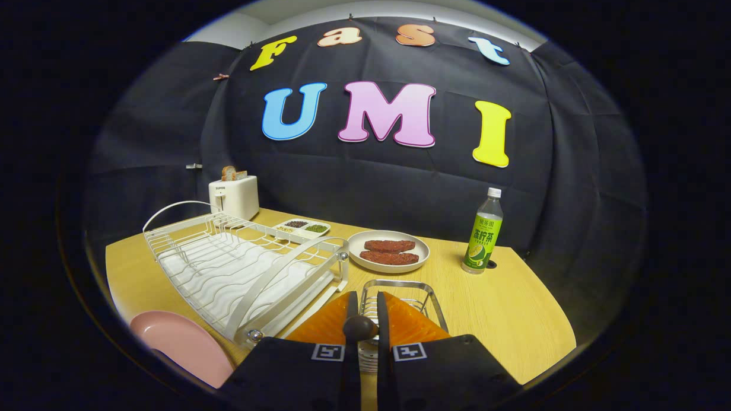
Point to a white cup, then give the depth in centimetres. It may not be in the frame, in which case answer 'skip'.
skip
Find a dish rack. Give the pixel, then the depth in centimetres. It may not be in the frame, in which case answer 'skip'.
(239, 268), 30 centimeters
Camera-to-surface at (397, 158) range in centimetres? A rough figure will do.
64 centimeters
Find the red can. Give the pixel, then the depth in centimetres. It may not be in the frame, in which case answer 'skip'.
skip
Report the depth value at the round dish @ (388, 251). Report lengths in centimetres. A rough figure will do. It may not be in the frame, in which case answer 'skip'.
42 centimeters
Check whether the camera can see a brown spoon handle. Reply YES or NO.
NO
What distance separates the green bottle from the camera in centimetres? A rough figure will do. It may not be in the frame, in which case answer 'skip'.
34 centimeters
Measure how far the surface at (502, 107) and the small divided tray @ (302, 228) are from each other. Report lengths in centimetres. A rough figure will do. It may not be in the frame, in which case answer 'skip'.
90 centimeters
